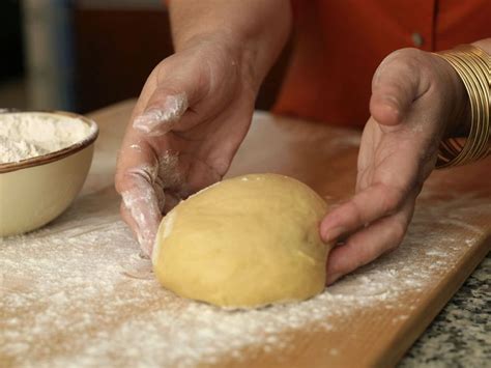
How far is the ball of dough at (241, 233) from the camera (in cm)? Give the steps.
Edges: (153, 248), (330, 248)
Real span ~ 12.1 cm
Apparent span = 330 - 153 = 177 px
Focal length ~ 1120 px
Depth = focal length * real span / apparent span = 1120 * 12.1 / 177 = 76.6 cm
